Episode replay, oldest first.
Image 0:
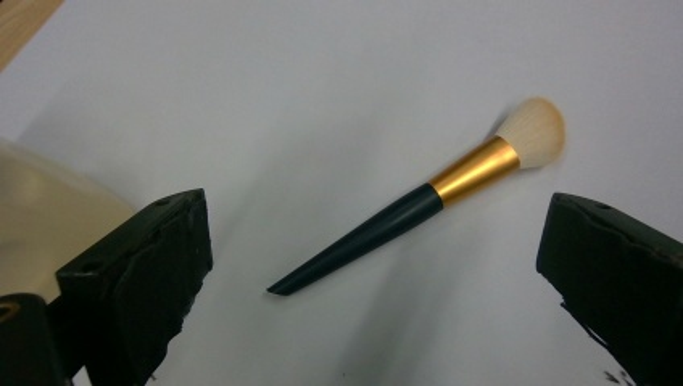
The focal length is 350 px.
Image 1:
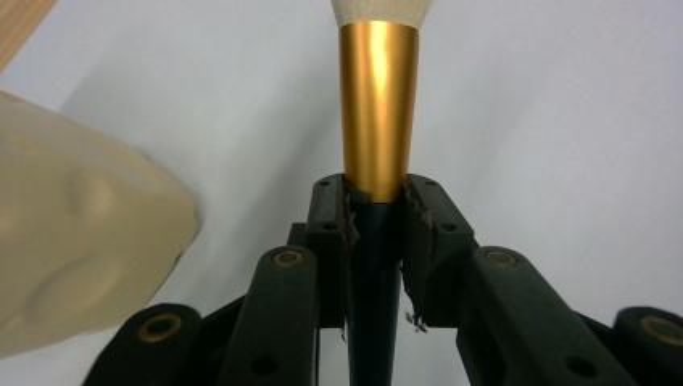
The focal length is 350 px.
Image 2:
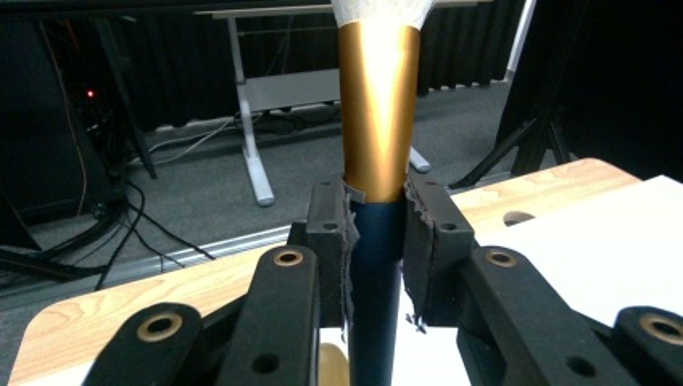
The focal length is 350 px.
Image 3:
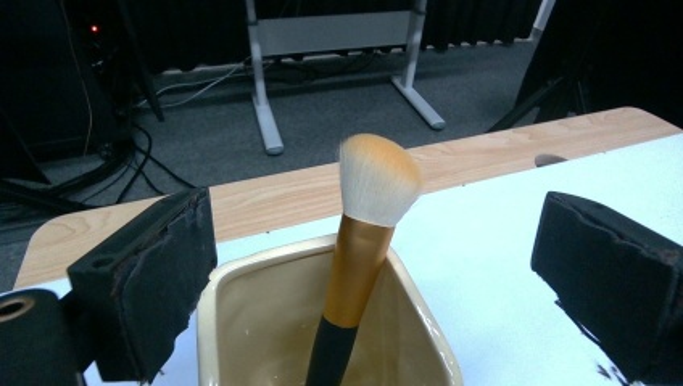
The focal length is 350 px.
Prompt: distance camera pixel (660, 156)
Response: 407 millimeters

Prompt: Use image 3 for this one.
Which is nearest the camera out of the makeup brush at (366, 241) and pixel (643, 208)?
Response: the makeup brush at (366, 241)

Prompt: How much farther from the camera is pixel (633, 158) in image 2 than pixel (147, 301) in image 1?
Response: 890 millimeters

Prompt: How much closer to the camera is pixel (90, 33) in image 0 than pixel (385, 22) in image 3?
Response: 1316 millimeters

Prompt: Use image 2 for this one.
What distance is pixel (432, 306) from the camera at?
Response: 77 millimeters

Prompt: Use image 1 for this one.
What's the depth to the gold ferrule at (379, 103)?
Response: 78 millimeters

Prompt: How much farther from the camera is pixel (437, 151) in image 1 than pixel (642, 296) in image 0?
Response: 119 millimeters

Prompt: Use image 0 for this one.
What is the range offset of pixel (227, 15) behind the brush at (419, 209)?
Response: 77 millimeters

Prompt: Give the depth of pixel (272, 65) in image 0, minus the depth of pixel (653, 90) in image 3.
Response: -804 millimeters

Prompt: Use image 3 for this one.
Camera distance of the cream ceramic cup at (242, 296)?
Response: 154 millimeters

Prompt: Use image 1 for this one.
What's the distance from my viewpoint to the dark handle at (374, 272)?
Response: 93 millimeters

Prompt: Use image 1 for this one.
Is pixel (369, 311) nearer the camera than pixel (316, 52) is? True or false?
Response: true

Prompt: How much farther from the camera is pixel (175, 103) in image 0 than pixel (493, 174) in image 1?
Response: 57 millimeters

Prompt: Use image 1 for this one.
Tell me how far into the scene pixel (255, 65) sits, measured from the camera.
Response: 207 millimeters

